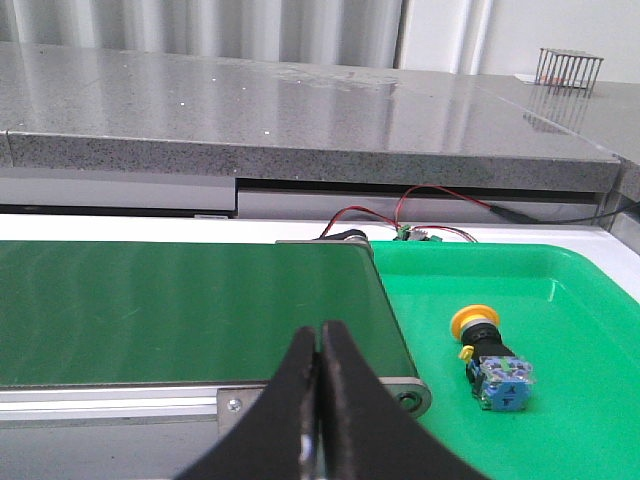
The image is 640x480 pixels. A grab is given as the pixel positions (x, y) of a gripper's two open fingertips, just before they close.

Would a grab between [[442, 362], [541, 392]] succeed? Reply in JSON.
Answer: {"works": true}

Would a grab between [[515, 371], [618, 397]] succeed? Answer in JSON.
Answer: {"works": false, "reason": "finger_hits_object"}

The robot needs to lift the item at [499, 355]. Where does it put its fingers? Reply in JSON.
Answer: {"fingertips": [[441, 364], [545, 405]]}

